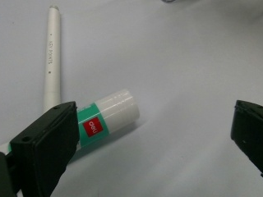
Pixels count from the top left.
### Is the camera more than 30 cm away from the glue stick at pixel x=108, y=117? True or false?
False.

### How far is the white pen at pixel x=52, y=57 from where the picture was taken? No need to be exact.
Approx. 16 cm.

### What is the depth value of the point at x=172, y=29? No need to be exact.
Approx. 21 cm.

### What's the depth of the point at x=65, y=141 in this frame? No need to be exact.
Approx. 8 cm.

